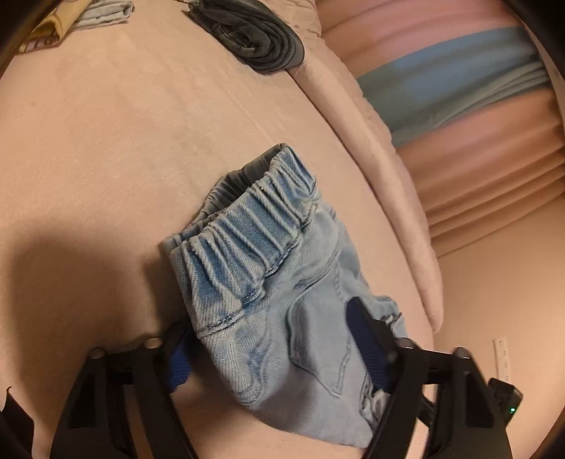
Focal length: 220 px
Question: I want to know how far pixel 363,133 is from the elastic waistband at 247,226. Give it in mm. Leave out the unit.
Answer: 491

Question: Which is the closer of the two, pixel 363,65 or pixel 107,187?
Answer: pixel 107,187

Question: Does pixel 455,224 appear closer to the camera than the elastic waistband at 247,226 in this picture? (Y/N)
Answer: N.

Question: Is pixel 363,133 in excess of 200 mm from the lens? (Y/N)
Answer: Y.

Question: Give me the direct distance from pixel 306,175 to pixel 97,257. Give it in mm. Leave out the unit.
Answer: 106

